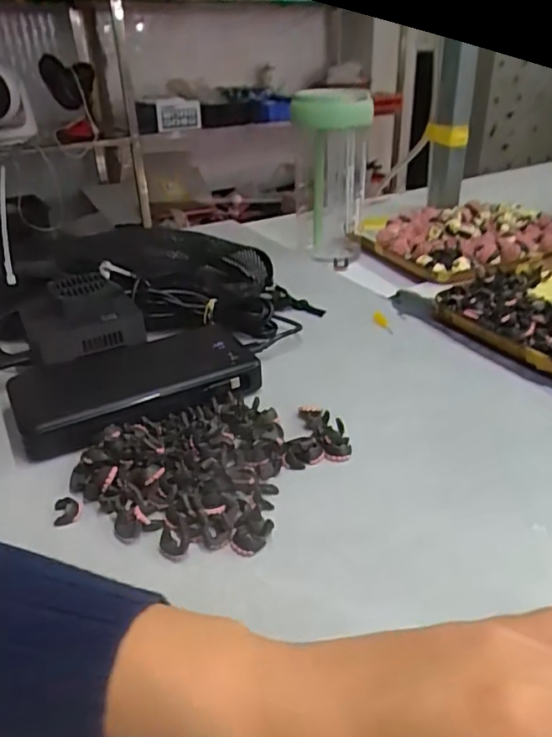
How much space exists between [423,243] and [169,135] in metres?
2.09

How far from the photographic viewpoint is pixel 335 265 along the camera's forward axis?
0.62m

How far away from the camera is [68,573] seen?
0.710 ft

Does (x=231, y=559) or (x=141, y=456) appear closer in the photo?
(x=231, y=559)

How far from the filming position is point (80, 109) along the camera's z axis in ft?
7.02

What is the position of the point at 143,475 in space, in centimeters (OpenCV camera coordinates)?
(-7.2, 5.8, 31.1)

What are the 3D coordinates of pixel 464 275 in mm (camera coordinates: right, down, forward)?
(176, -86, 536)

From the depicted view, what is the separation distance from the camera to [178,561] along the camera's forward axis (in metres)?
0.28

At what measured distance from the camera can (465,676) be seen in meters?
0.16

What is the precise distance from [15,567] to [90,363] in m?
0.20

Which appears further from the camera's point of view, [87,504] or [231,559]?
[87,504]

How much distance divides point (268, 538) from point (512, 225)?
0.51 metres

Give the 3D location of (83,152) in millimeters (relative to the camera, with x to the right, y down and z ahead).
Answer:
(-741, -831, 2212)

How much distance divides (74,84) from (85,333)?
1947mm

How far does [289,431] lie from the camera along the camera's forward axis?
1.193 feet

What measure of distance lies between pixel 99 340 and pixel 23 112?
2.00 meters

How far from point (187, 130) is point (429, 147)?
190.4 centimetres

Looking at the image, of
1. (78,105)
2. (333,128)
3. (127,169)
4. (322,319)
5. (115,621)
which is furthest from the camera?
(127,169)

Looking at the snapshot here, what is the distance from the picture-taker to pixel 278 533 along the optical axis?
285mm

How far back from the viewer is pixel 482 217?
26.62 inches

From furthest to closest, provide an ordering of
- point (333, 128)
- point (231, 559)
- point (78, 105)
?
point (78, 105) → point (333, 128) → point (231, 559)

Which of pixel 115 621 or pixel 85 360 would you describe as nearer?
pixel 115 621

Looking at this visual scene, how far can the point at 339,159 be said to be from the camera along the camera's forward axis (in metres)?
0.58
